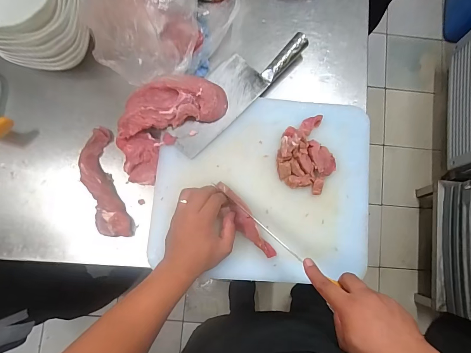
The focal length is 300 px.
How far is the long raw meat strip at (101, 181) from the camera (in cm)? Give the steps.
Opposite edges: (94, 128), (120, 237)
True size ≈ 20.3 cm
Apparent size = sqrt((120 - 94)^2 + (237 - 128)^2) = 112 px
Depth = focal length * true size / apparent size = 300 * 20.3 / 112 = 54.4 cm
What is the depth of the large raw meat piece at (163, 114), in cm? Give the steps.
Opposite edges: (128, 180), (222, 88)
True size ≈ 23.9 cm
Apparent size = sqrt((222 - 128)^2 + (180 - 88)^2) = 132 px
Depth = focal length * true size / apparent size = 300 * 23.9 / 132 = 54.3 cm
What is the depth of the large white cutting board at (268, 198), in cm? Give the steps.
Opposite edges: (154, 190), (369, 191)
True size ≈ 39.0 cm
Apparent size = sqrt((369 - 154)^2 + (191 - 190)^2) = 215 px
Depth = focal length * true size / apparent size = 300 * 39.0 / 215 = 54.4 cm
